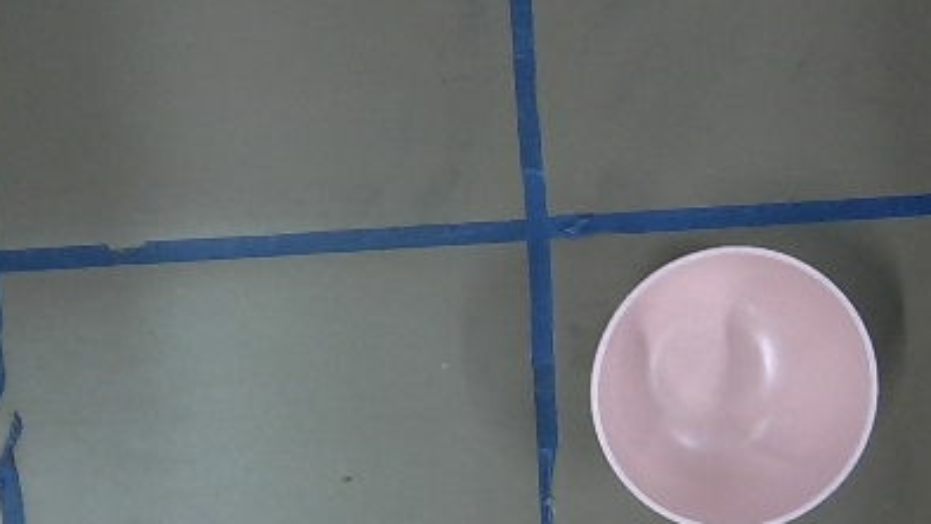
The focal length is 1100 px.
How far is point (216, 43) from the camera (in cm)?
47.7
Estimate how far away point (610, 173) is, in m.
0.493
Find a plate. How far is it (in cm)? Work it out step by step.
Pixel: (733, 390)
Opposite edges: (632, 492), (836, 289)
Apparent size = sqrt((836 - 632)**2 + (492 - 289)**2) = 288 px
True size ~ 12.1 cm
Depth = focal length * true size / apparent size = 1100 * 12.1 / 288 = 46.2 cm
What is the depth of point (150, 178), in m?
0.481
